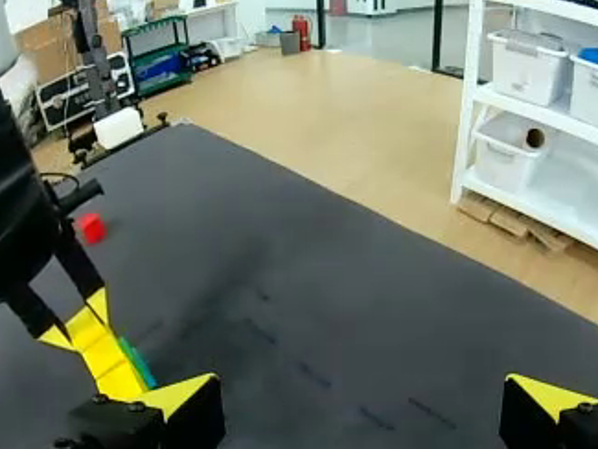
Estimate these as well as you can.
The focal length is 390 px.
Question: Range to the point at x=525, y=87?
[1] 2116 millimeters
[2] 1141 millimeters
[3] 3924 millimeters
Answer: 2

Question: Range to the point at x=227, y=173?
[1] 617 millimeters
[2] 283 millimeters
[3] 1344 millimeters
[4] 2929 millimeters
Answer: 1

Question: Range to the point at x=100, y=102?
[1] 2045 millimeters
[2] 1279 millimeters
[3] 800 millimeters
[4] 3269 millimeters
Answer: 1

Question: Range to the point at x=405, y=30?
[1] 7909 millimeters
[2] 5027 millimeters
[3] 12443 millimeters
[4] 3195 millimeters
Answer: 4

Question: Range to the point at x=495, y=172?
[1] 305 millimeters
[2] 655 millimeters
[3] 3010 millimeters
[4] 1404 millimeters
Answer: 4

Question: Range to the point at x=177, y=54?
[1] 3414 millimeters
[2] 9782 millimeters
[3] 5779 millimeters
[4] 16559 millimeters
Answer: 1

